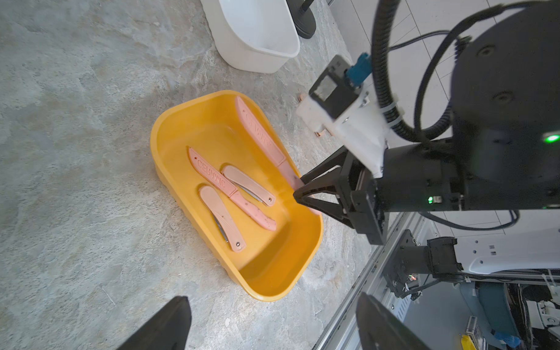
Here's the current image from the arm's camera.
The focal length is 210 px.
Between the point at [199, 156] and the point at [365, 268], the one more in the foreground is the point at [199, 156].
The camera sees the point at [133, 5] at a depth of 11.8 inches.
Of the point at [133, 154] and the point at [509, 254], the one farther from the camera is the point at [509, 254].
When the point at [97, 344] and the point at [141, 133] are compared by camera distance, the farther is the point at [141, 133].
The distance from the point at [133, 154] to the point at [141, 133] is 1.1 inches.
